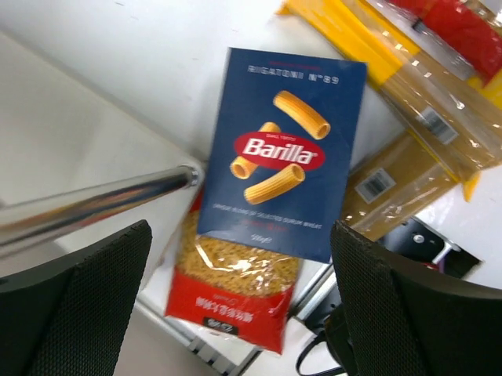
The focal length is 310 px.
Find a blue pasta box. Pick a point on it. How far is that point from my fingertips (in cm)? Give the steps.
Where the fingertips would meet: at (238, 225), depth ≈ 14.9 cm
Blue pasta box: at (278, 171), depth ≈ 30.0 cm
Ahead = object depth - fingertip depth = 30.0 - 14.9 = 15.1 cm
Right of the fingertips ≈ 3.2 cm
Down from the fingertips ≈ -3.5 cm
Total distance = √(ahead² + right² + down²) = √(15.1² + 3.2² + (-3.5)²) = 15.8 cm
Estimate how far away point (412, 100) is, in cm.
29.7
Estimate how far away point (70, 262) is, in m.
0.093
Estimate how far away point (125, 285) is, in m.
0.118
